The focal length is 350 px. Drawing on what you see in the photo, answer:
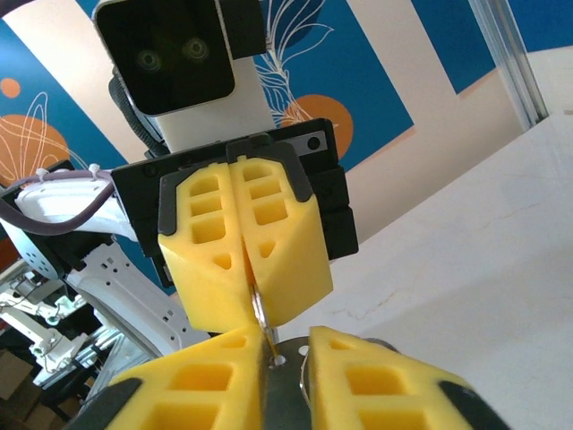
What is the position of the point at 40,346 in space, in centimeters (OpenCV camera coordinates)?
(-83.3, 44.8, 118.8)

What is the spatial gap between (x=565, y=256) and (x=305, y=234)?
48.7 cm

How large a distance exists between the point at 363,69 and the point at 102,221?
1.934 feet

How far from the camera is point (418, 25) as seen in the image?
700mm

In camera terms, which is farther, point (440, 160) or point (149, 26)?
point (440, 160)

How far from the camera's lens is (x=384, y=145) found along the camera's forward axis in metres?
0.766

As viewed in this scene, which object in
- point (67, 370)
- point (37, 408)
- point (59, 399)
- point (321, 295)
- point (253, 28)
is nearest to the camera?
point (321, 295)

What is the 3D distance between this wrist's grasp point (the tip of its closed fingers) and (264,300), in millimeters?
15

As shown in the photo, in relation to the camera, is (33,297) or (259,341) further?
(33,297)

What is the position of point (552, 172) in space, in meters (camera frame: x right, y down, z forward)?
(0.444, -0.070, 0.576)

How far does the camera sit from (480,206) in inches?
24.30

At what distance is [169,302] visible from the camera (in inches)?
19.28

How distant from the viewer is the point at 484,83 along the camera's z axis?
75.0 centimetres

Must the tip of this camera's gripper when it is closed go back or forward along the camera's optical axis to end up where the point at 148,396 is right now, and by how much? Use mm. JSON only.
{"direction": "back", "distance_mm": 35}

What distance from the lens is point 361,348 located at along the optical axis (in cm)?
7.6

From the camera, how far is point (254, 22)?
0.133 meters

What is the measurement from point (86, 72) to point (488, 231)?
0.766 meters

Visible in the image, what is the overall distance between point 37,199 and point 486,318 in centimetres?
53.5

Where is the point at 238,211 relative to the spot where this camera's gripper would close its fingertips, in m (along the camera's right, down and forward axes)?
(-0.016, -0.035, 0.016)

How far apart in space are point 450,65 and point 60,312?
1348 mm

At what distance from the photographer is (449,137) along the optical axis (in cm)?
77.6

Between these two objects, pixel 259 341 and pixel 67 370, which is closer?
pixel 259 341

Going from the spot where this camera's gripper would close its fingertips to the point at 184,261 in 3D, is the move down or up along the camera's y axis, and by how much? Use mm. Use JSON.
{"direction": "up", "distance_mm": 21}

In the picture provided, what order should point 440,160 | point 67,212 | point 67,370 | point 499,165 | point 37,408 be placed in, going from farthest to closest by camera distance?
point 37,408 → point 67,370 → point 440,160 → point 499,165 → point 67,212

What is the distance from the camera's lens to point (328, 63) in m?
0.703

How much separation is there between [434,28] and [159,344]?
76.1 centimetres

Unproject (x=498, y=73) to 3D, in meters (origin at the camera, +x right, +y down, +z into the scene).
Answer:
(0.457, -0.304, 0.745)
